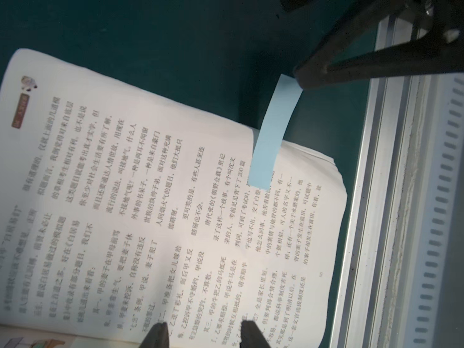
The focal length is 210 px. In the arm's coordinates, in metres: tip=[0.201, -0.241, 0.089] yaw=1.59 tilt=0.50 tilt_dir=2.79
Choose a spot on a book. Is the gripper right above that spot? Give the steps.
Book: at (109, 230)
Going straight down, the gripper lands at: (190, 269)
Error right in the image ≈ -0.054 m
Error up in the image ≈ 0.028 m
Image right, in the arm's axes = (cos(yaw), sin(yaw)) = (cos(1.59), sin(1.59)) = (-0.019, 1.000)
Image up, in the arm's axes = (-sin(yaw), cos(yaw)) = (-1.000, -0.019)
Move = error right * image right + error up * image up = -0.054 * (-0.019, 1.000) + 0.028 * (-1.000, -0.019) = (-0.027, -0.055) m
Target = tip + move = (0.201, -0.241) + (-0.027, -0.055) = (0.174, -0.296) m
Distance to move = sqrt((-0.027)^2 + (-0.055)^2) = 0.061 m
Lined up (within 0.02 m)? 0.061 >= 0.02, so no
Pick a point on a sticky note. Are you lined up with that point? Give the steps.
Sticky note: at (262, 164)
Going straight down, the gripper lands at: (190, 269)
Error right in the image ≈ 0.057 m
Error up in the image ≈ 0.072 m
Image right, in the arm's axes = (cos(yaw), sin(yaw)) = (cos(1.59), sin(1.59)) = (-0.019, 1.000)
Image up, in the arm's axes = (-sin(yaw), cos(yaw)) = (-1.000, -0.019)
Move = error right * image right + error up * image up = 0.057 * (-0.019, 1.000) + 0.072 * (-1.000, -0.019) = (-0.073, 0.056) m
Target = tip + move = (0.201, -0.241) + (-0.073, 0.056) = (0.128, -0.185) m
Distance to move = sqrt((-0.073)^2 + 0.056^2) = 0.092 m
Lined up (within 0.02 m)? 0.092 >= 0.02, so no
